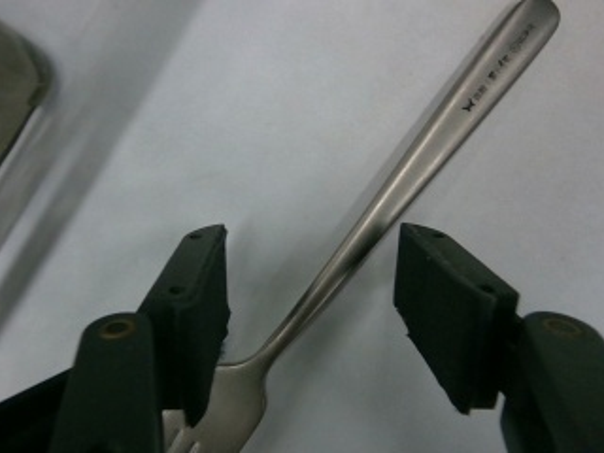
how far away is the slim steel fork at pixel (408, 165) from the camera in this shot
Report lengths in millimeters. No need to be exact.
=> 116 mm.
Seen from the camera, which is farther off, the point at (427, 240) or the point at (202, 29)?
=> The point at (202, 29).
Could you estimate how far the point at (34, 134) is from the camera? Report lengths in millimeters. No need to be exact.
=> 113 mm.
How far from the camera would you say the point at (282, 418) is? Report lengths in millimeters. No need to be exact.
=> 118 mm.
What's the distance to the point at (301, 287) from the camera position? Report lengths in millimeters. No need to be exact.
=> 117 mm.
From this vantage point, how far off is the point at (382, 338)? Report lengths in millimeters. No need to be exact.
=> 118 mm.
